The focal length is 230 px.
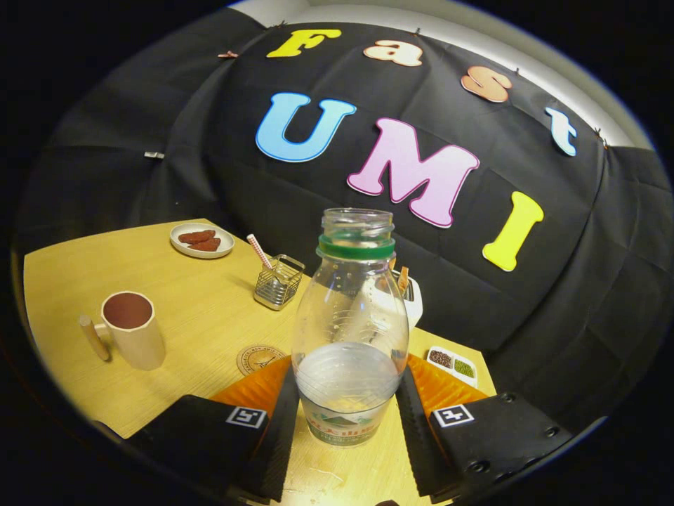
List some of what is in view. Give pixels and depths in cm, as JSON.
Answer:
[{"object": "table", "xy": [175, 309], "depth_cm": 34.4}]

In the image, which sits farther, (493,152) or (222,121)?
(222,121)

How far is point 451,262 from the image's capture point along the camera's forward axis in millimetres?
651

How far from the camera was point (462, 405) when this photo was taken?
61 mm

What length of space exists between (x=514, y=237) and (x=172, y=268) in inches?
38.92

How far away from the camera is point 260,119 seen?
0.696 m

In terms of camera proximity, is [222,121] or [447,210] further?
[222,121]

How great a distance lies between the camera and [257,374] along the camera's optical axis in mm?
105

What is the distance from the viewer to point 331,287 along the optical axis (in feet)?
0.314

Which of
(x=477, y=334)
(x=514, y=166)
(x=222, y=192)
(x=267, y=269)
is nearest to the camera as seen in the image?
(x=267, y=269)

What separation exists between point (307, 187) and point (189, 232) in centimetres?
42.3

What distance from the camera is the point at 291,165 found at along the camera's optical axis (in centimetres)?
70.3

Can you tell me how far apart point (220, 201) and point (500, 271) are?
1076mm

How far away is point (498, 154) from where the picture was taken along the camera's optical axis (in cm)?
54.2

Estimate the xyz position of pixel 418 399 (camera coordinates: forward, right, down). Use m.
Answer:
(0.080, 0.036, 0.076)

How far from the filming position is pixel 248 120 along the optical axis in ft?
2.318

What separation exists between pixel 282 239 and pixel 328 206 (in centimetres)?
20.2

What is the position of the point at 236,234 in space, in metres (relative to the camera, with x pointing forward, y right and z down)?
(0.828, -0.389, -0.085)
